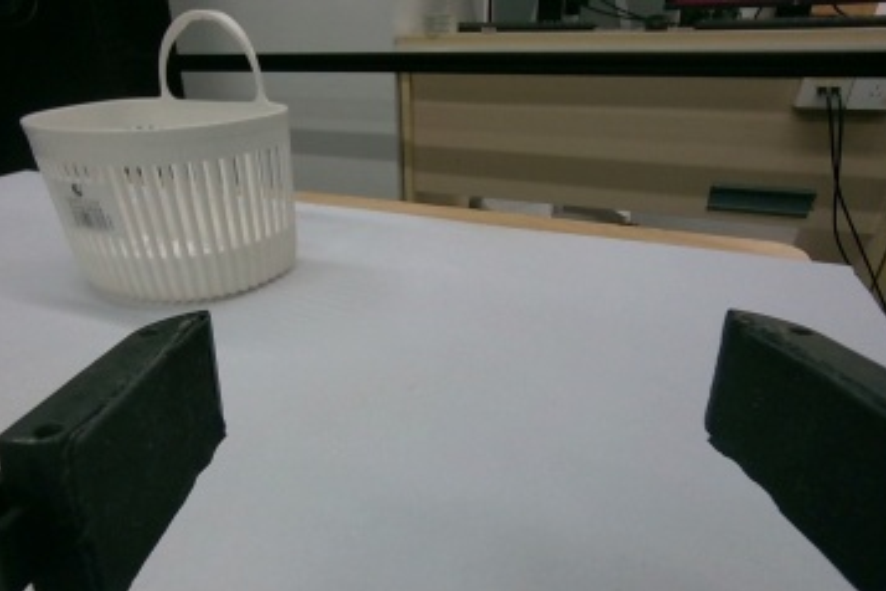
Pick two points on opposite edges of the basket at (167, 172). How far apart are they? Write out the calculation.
Actual size ≈ 14.1 cm
Opposite edges: (57, 214), (285, 124)
Size in the image = √((285 - 57)² + (214 - 124)²) = 245 px
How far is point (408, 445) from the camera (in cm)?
20.7
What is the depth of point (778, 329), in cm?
8.1
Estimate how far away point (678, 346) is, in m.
0.267
